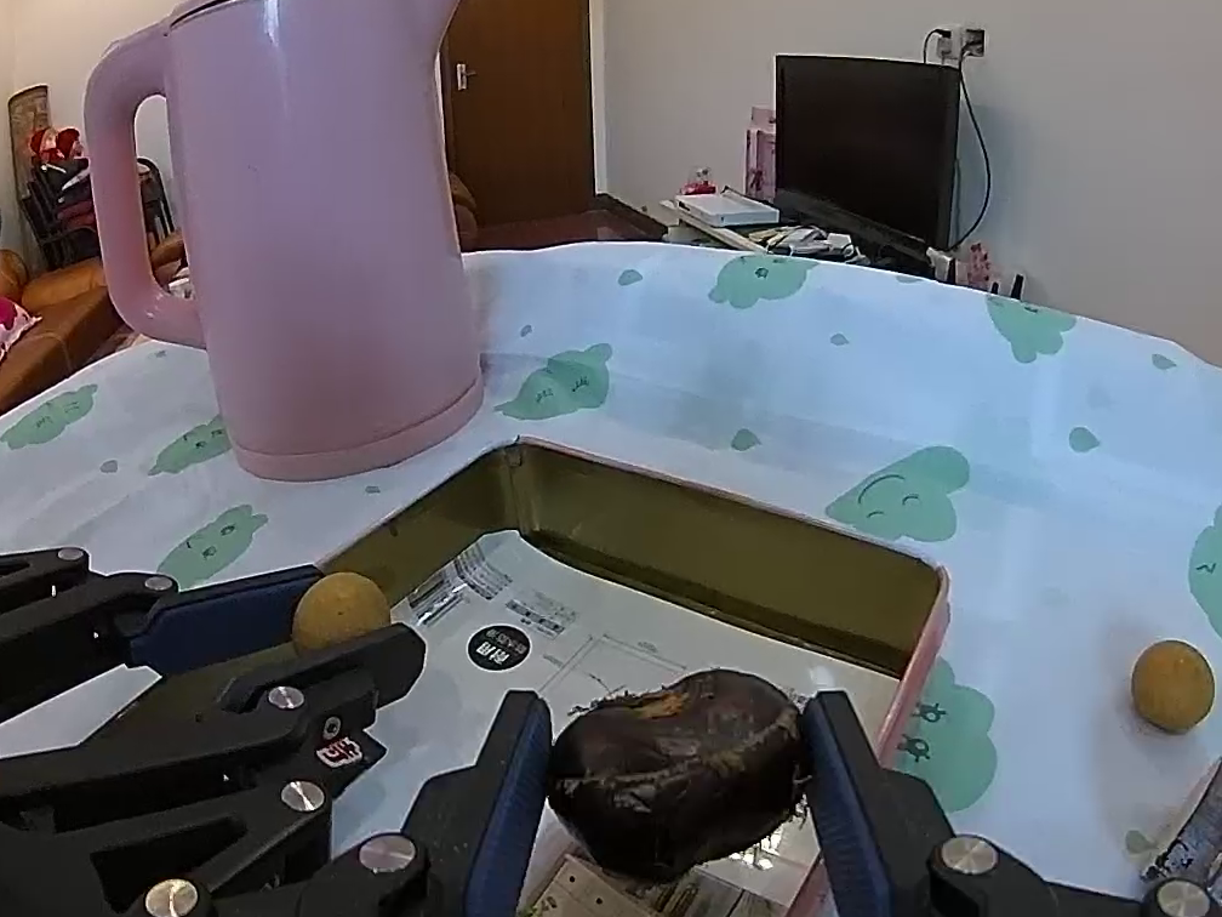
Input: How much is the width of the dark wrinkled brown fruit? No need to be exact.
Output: 4 cm
